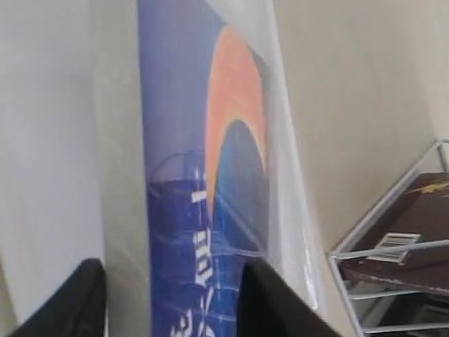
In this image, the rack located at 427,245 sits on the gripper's right.
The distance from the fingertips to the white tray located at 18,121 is 13.5 cm.
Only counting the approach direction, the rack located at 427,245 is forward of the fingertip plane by 19.0 cm.
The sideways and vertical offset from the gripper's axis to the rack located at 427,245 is 16.5 cm right and 9.7 cm down.
